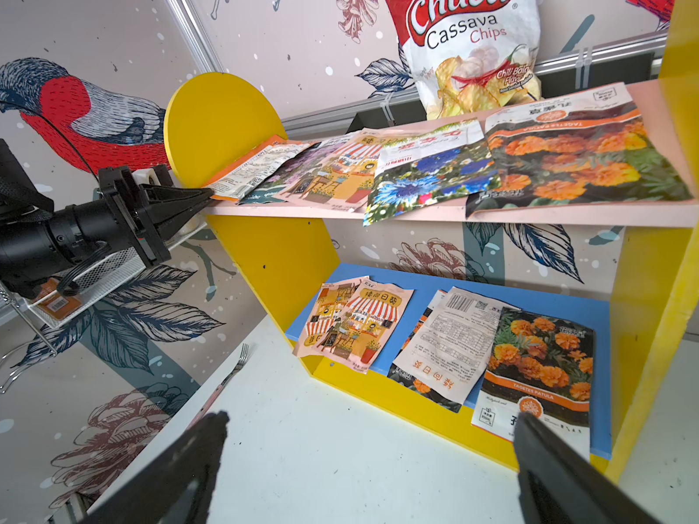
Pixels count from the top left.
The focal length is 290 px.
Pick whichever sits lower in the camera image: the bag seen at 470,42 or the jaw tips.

the jaw tips

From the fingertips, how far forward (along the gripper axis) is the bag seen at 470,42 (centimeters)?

36.0

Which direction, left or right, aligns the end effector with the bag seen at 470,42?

right

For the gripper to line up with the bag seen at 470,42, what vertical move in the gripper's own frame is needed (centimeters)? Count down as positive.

-14.7

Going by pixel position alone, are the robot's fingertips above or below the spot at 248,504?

above

